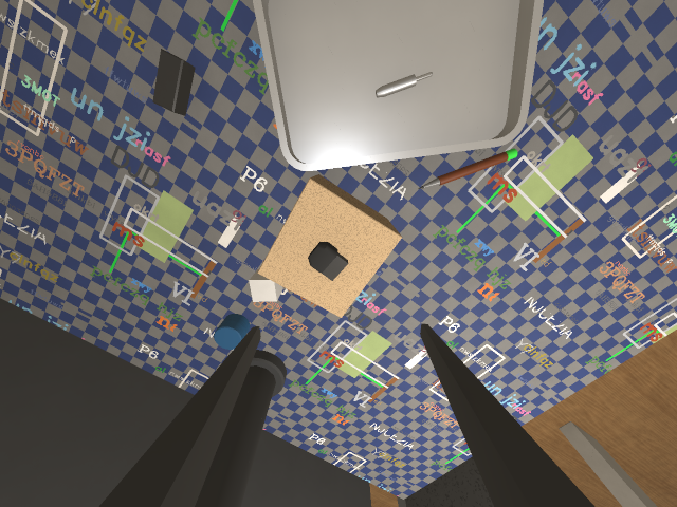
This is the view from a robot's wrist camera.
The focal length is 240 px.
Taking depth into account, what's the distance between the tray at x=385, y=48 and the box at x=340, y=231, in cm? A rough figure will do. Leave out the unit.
19
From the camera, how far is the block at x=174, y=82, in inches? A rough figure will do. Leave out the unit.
9
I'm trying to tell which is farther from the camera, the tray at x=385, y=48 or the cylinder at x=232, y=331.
cylinder
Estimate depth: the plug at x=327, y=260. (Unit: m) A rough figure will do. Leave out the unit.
0.21
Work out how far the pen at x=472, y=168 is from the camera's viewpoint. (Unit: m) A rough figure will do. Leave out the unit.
0.27
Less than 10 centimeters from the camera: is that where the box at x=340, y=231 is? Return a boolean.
False
